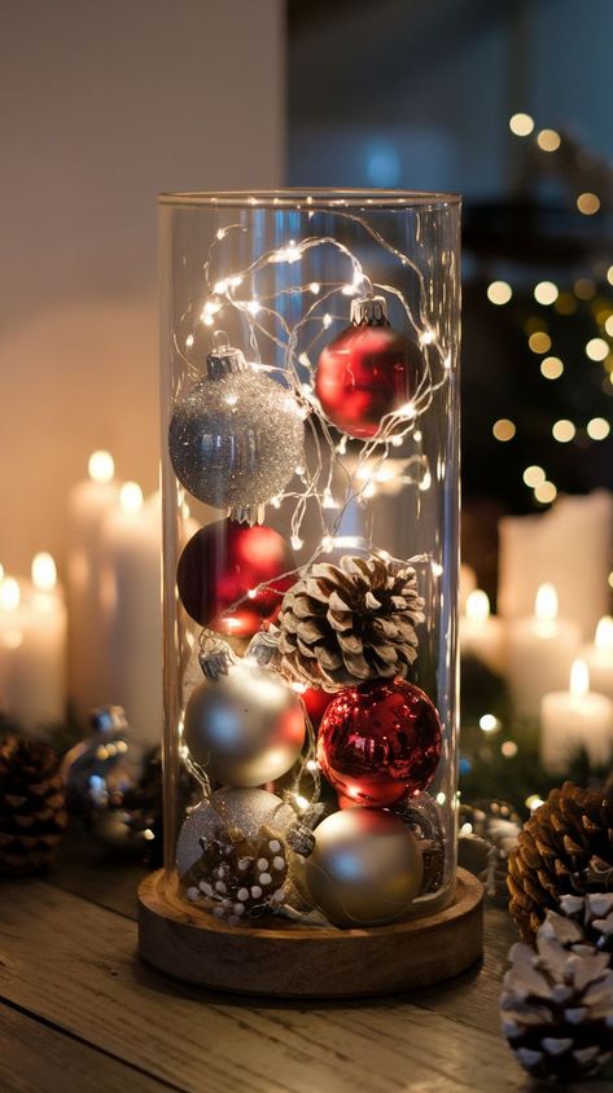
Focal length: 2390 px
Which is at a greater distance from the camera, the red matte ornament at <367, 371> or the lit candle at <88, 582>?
the lit candle
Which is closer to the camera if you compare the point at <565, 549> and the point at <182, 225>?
the point at <182, 225>
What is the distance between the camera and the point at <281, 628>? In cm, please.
104 cm
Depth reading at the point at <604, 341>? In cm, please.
181 cm
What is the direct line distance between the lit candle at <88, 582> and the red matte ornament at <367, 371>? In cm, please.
39 cm
